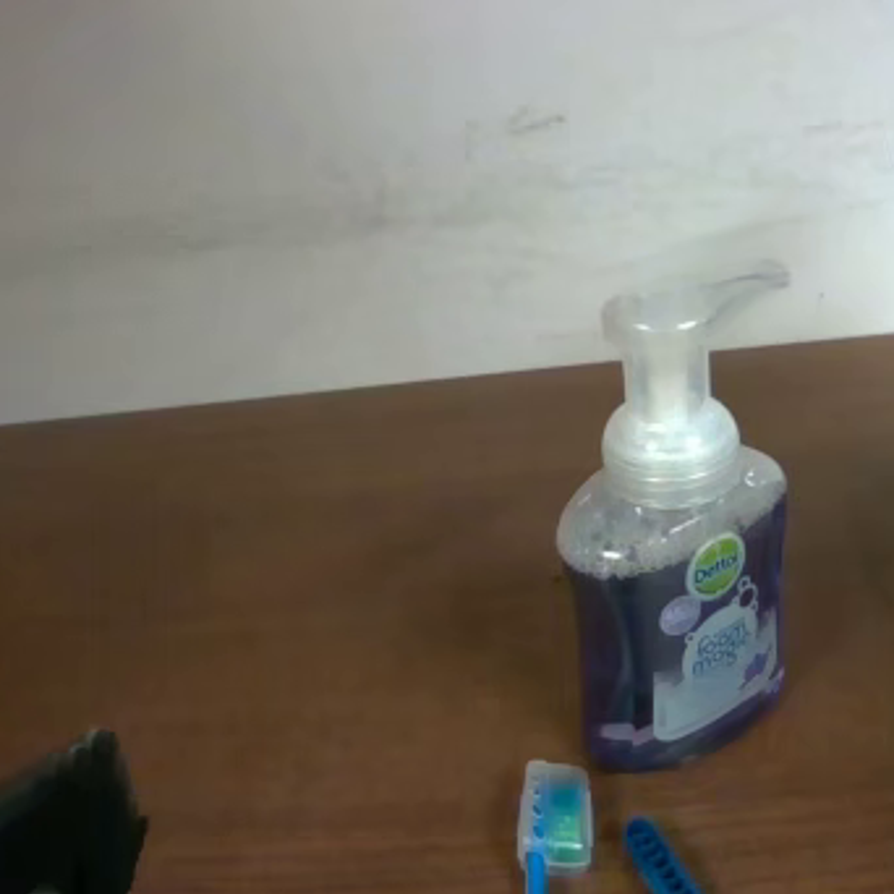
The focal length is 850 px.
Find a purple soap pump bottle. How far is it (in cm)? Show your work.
Location: (673, 521)
Opposite edges: (563, 514), (783, 517)
Size in the image = sqrt((783 - 563)^2 + (517 - 514)^2) = 220 px
Actual size: about 7.1 cm
Depth = focal length * actual size / size in the image = 850 * 7.1 / 220 = 27.4 cm
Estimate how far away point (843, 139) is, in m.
0.545
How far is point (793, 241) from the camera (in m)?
0.581
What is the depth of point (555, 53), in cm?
52.8
